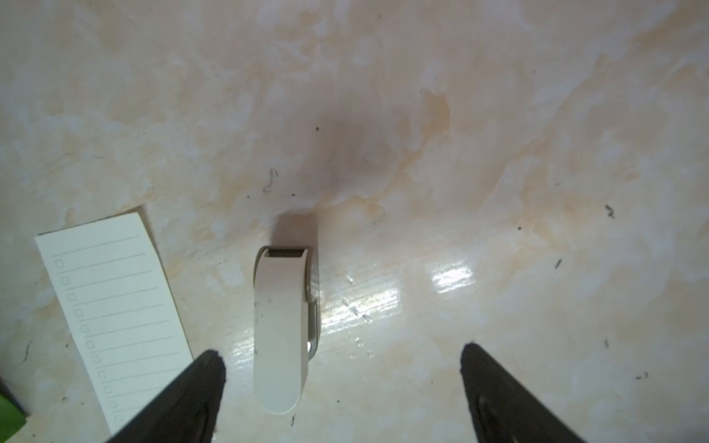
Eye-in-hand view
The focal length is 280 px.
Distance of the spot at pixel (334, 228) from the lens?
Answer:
I'd estimate 15.2 cm.
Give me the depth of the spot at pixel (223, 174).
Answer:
I'd estimate 14.7 cm.
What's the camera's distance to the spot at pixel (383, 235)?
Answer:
Depth: 15.3 cm.
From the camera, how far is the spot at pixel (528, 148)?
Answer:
Around 14.3 cm.
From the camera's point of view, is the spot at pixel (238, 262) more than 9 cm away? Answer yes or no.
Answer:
Yes
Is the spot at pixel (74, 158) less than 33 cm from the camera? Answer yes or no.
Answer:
Yes
